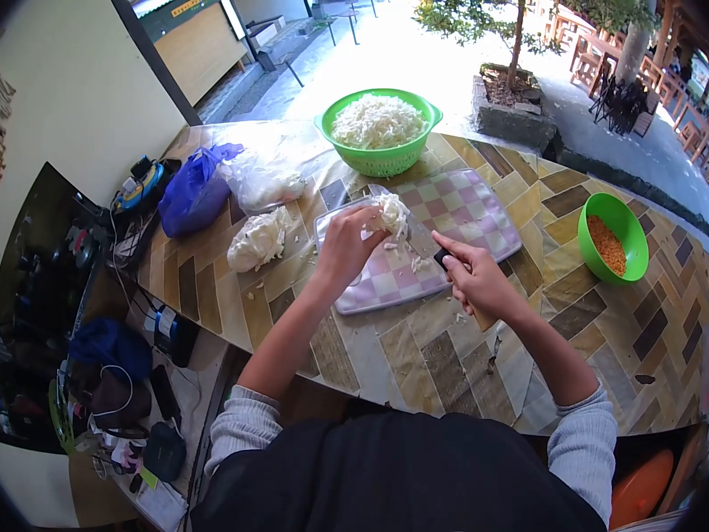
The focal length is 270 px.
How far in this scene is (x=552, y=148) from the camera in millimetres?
1870

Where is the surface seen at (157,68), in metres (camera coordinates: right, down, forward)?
(-0.739, -0.730, 0.607)

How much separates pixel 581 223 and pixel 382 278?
0.397m

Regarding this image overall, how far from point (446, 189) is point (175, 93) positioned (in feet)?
3.465

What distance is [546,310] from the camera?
0.391 meters

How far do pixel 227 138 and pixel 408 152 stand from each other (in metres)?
0.600

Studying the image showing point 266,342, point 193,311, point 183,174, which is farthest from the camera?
point 193,311

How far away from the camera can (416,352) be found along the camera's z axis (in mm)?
406

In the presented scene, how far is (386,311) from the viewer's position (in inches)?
17.32

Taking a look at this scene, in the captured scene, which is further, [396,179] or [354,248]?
[396,179]

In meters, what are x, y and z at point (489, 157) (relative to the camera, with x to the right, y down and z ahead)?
(0.314, -0.251, 0.540)

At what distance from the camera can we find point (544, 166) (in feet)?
1.669

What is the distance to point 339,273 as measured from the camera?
13.52 inches

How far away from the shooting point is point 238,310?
48.1 cm

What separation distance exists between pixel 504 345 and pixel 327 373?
0.291m

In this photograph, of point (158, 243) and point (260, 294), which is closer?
point (260, 294)

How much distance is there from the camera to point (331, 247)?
343 millimetres

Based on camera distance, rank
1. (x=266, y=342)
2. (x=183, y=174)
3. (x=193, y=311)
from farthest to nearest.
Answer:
(x=193, y=311), (x=183, y=174), (x=266, y=342)

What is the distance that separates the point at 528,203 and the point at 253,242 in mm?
548

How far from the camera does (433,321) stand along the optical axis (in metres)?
0.420

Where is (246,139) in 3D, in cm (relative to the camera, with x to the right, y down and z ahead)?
(-31.4, -36.7, 69.0)

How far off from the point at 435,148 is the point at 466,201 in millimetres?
172
